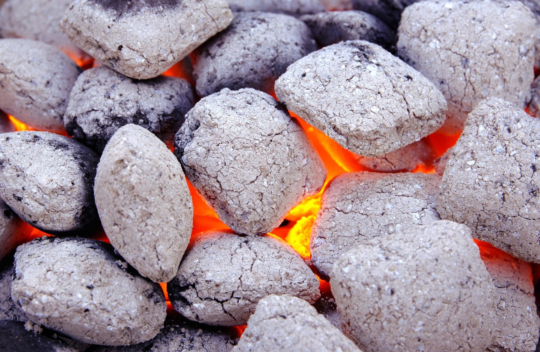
Q1. The ash-covered briquette near 356,97: more than 10 cm from the lens or not?
a) Yes
b) No
A1. a) Yes

Q2. How far away from the viewer does the point at 494,181 sit?
a) 50.5 cm
b) 81.9 cm
c) 19.2 cm
d) 31.1 cm
A2. c) 19.2 cm

Q3. Kindly provide the distance between the ash-covered briquette near 356,97 and the point at 494,181.
a) 12.9 cm
b) 20.5 cm
c) 5.1 cm
d) 8.1 cm
A3. c) 5.1 cm

